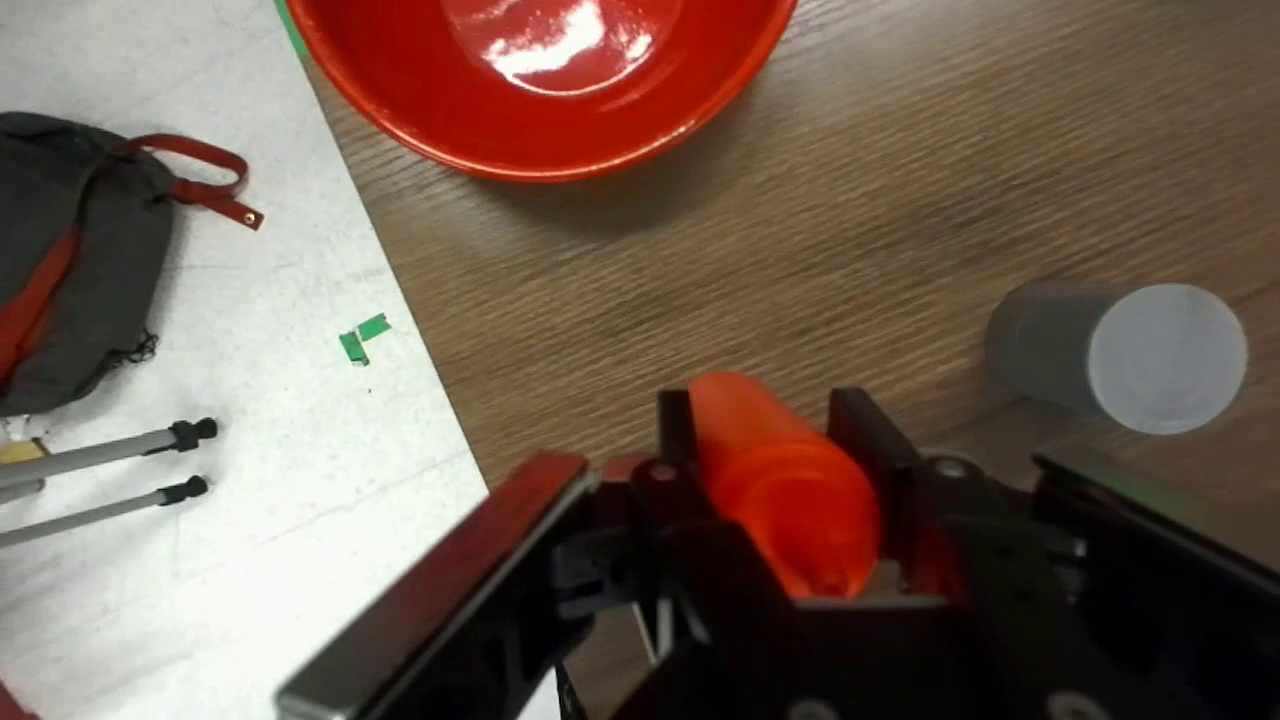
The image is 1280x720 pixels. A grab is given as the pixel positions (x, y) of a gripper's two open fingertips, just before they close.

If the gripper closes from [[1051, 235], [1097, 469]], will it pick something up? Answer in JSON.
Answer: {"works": true}

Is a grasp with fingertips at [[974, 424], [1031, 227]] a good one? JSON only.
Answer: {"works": false, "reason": "slips"}

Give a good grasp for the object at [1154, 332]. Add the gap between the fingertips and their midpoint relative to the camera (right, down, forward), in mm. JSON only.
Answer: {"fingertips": [[1076, 445], [1134, 246]], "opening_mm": 65, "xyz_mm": [148, -4, 235]}

